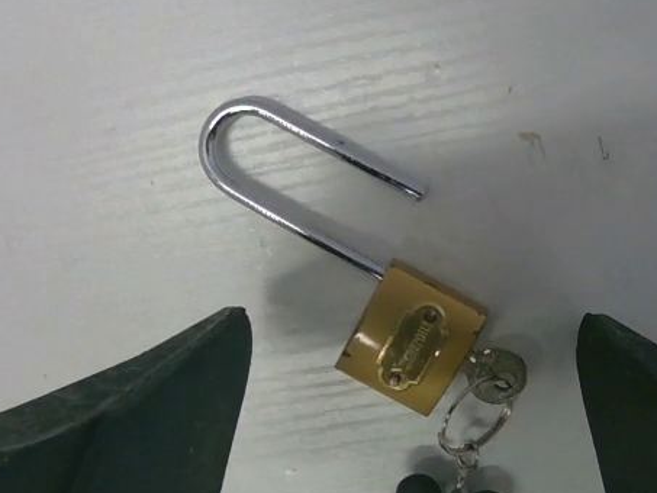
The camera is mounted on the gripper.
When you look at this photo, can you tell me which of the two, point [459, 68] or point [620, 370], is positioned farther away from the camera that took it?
Point [459, 68]
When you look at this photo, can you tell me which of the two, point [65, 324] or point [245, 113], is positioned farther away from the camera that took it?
Point [65, 324]
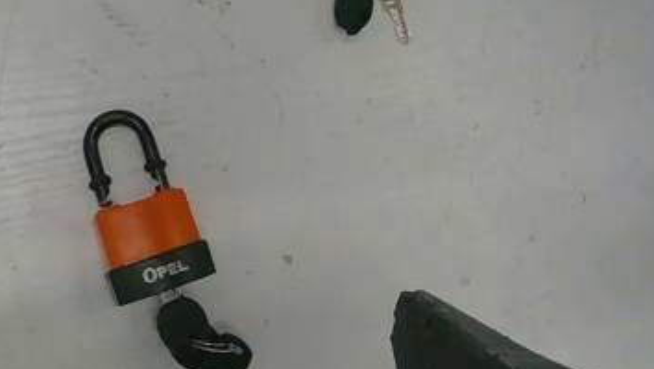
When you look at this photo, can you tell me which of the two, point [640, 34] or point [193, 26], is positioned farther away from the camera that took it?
Point [640, 34]
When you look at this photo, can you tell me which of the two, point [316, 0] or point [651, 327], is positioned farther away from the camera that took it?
Point [651, 327]
